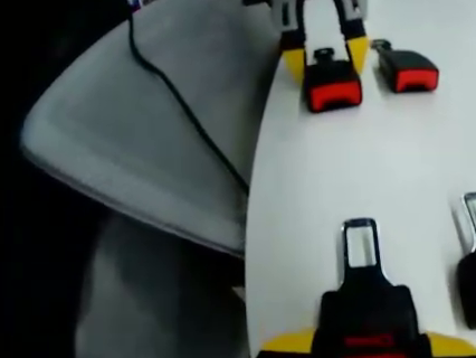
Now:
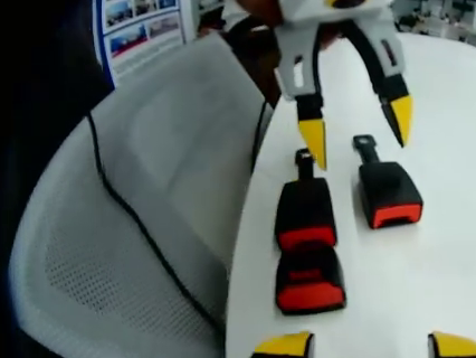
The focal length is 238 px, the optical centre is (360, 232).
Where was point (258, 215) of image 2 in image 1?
[285, 90]
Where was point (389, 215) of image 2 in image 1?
[410, 78]
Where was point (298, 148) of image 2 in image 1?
[318, 49]
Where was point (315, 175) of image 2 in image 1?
[336, 59]
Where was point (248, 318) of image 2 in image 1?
[275, 161]
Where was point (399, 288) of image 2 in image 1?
[424, 132]
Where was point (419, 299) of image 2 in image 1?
[444, 142]
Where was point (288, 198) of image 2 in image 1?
[317, 67]
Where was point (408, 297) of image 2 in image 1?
[433, 140]
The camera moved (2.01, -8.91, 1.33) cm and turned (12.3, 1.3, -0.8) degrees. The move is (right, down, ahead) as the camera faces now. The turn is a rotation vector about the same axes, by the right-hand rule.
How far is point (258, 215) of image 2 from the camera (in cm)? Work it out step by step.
In image 1: (285, 90)
Lens distortion: too large to triangulate
Estimated depth ≈ 23.0 cm
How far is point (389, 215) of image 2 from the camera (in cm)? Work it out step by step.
In image 1: (410, 78)
Lens distortion: too large to triangulate
Estimated depth ≈ 20.6 cm
